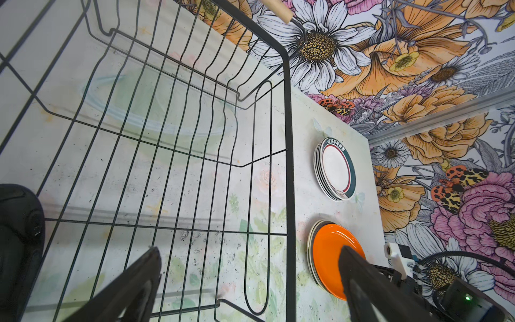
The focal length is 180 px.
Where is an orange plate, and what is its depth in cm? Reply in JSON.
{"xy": [333, 237], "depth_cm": 48.0}
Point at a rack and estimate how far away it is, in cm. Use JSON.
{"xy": [145, 123], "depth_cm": 30.6}
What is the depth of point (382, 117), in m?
0.733
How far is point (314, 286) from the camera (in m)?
0.428
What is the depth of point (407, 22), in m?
0.423
